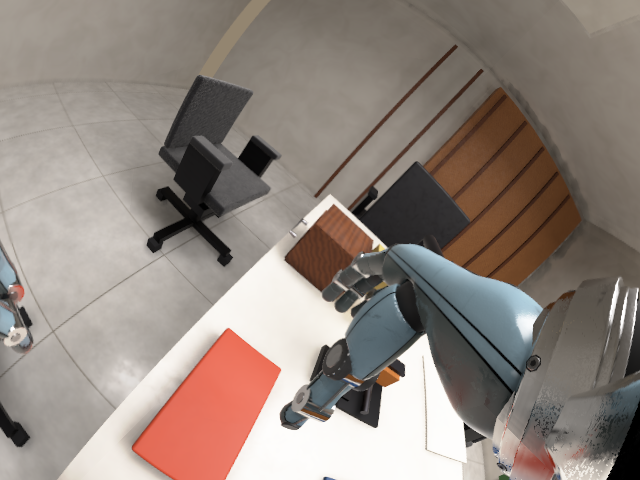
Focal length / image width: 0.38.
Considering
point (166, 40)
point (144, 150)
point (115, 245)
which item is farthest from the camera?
point (166, 40)

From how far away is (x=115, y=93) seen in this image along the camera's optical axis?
178.7cm

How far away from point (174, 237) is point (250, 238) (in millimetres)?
648

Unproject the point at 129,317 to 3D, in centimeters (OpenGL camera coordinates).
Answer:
(-89.8, -36.5, -85.7)

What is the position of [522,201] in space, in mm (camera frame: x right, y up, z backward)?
(2827, 538, -2534)

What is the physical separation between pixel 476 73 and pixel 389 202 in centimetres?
239.5

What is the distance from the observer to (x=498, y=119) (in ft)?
7.422

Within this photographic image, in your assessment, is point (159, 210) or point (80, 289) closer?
point (80, 289)

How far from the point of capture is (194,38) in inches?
95.76

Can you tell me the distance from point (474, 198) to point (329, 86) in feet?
8.132

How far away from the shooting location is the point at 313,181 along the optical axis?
3463 mm

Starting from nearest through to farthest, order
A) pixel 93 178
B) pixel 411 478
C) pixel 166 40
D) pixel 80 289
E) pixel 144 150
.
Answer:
1. pixel 411 478
2. pixel 80 289
3. pixel 93 178
4. pixel 144 150
5. pixel 166 40

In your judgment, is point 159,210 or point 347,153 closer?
point 159,210

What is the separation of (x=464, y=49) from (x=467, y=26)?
480 mm

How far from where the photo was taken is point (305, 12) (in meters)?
2.464

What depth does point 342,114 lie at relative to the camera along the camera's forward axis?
9.835 feet

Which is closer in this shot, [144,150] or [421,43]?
[144,150]

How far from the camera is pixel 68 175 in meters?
0.942

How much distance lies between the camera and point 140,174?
1460 millimetres

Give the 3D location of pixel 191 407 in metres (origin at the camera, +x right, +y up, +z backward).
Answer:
(-0.184, -0.240, -0.255)

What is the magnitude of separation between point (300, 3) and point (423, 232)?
3726 millimetres

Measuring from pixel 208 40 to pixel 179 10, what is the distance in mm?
919

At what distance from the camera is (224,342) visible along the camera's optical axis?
37.3 cm
